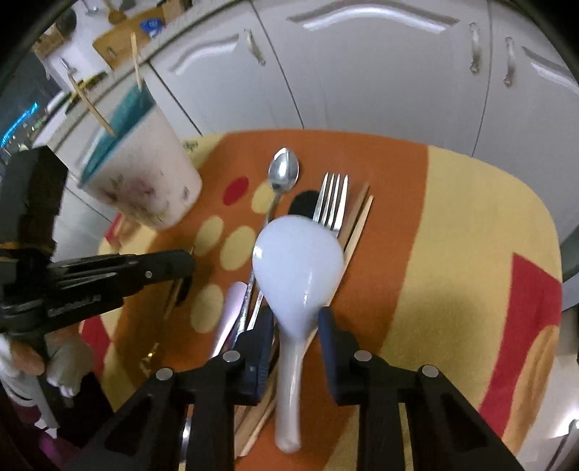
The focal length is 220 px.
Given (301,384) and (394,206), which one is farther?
(394,206)

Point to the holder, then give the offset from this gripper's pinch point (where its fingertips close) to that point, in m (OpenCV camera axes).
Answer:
[145,181], offset (-0.135, -0.105, 0.034)

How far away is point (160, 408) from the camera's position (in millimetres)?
49

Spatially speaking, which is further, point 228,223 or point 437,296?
point 228,223

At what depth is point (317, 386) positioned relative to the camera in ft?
0.389

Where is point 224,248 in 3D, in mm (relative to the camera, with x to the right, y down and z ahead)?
(-57, -7, 185)

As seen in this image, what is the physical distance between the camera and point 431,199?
0.144m

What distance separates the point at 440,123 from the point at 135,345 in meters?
0.622

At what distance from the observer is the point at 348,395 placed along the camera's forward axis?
0.216 ft

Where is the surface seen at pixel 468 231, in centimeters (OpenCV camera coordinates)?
(12.9, -1.9, 12.5)

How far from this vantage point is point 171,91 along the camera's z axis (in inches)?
21.00

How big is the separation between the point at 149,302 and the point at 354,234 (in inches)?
7.89

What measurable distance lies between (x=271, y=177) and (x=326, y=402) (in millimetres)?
181

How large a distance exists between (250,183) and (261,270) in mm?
117

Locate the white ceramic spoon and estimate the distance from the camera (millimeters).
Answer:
(297, 275), 121 millimeters

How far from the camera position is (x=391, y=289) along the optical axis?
130mm

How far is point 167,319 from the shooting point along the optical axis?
174 millimetres

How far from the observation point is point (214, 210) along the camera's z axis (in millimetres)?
211

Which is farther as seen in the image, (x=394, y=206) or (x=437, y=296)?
(x=394, y=206)
